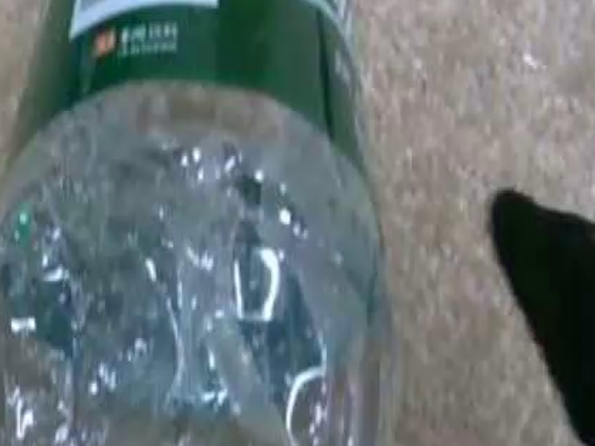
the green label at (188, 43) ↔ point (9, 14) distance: 0.10 m
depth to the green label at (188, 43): 0.08 m
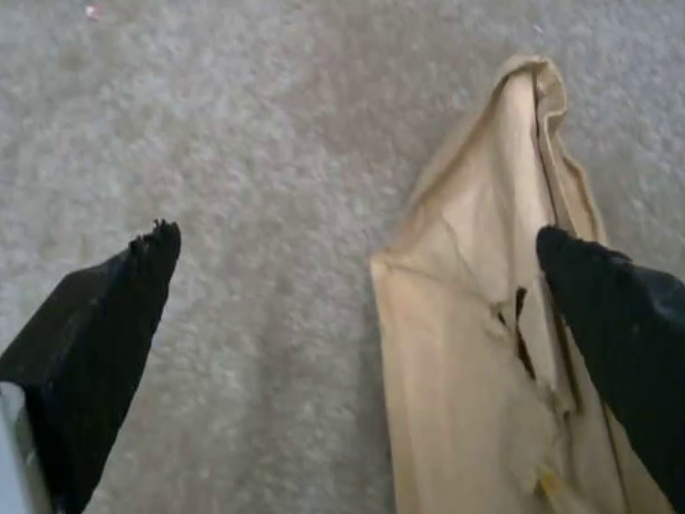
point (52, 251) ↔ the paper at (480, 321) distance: 0.20 m
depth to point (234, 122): 0.23 m
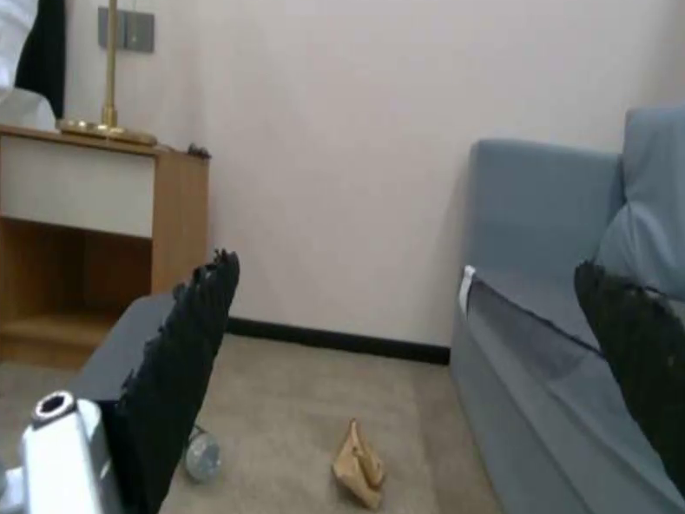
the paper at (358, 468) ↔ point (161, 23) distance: 1.23 m
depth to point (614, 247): 1.09 m
